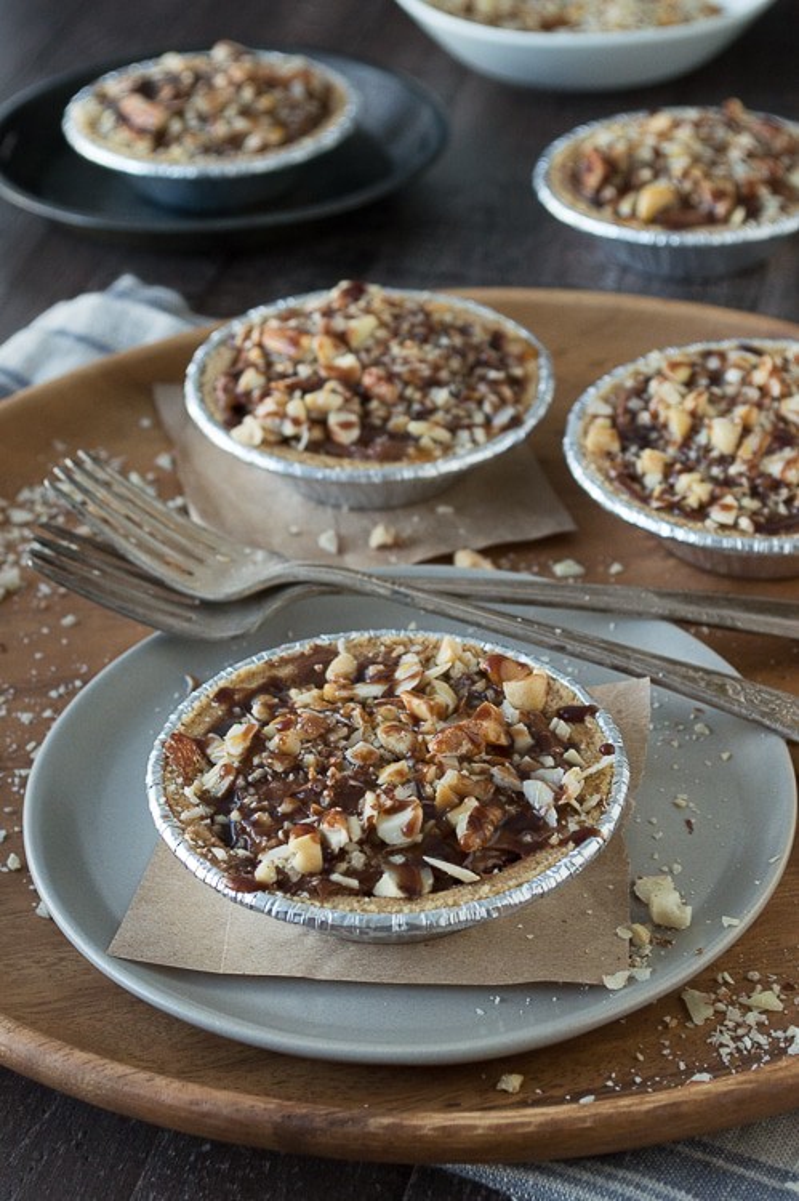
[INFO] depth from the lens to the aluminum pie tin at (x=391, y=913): 42.5 centimetres
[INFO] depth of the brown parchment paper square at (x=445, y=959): 44.0 centimetres
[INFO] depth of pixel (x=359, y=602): 54.1 centimetres
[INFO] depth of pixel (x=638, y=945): 44.4 centimetres
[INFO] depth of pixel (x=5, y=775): 50.5 centimetres
